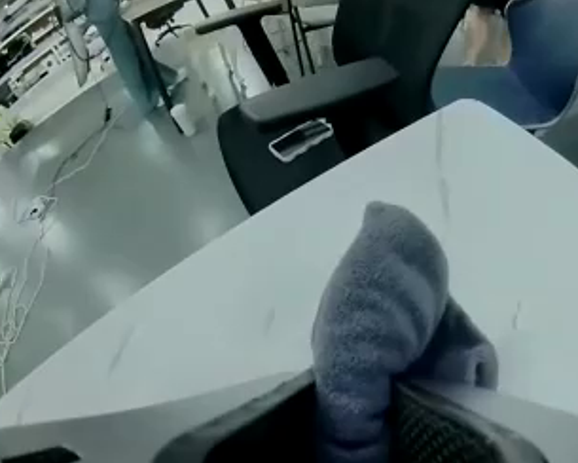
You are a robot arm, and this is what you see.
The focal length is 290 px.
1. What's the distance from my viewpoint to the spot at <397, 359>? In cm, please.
8.3
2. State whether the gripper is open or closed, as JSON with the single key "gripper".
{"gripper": "closed"}
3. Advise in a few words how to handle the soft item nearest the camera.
Grip it gently but firmly.
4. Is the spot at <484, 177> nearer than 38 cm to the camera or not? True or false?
true
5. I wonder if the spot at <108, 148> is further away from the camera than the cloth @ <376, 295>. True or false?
true
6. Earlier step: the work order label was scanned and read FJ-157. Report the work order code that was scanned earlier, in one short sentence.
The scanned work order code was FJ-157.
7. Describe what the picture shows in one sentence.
A gripper holds a grey-blue cloth over a white marbled table, with a black office chair, a blue chair and loose cables on the floor beyond.
